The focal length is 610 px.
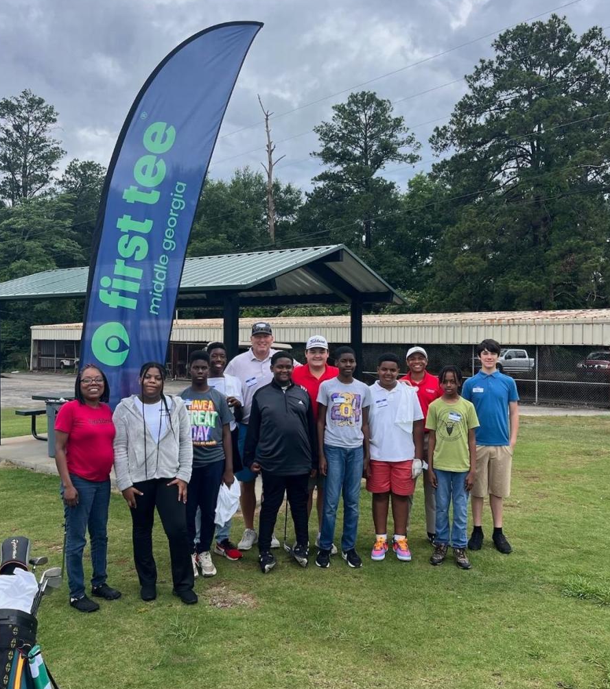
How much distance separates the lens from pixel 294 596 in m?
4.18

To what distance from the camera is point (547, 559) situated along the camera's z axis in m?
4.84

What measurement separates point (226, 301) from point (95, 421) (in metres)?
3.60

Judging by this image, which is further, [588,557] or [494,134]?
[494,134]

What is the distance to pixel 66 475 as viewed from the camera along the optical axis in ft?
12.3

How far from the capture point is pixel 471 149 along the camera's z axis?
35.9 m

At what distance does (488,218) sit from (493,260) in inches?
91.8

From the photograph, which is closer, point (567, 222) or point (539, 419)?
point (539, 419)

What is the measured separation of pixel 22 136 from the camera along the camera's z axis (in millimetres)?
53224

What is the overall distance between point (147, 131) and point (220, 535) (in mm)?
3709

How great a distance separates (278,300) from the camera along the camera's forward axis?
10185 millimetres

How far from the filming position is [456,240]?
33.5m

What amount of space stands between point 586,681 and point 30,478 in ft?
22.4

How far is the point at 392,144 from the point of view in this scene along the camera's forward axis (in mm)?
45213

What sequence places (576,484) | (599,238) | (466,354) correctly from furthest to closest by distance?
(599,238), (466,354), (576,484)

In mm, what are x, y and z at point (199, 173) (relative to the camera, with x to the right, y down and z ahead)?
(-1033, -1678, 6002)

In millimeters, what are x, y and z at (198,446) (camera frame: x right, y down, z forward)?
(-749, 720, 4337)

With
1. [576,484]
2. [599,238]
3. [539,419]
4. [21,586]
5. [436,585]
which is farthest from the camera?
[599,238]

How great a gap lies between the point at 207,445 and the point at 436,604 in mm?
1862

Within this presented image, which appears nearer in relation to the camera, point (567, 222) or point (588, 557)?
point (588, 557)

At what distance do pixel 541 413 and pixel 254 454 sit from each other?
13.3 m

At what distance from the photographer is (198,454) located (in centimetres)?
434

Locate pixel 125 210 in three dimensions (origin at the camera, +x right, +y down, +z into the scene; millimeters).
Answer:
(-1640, -1227, 5606)
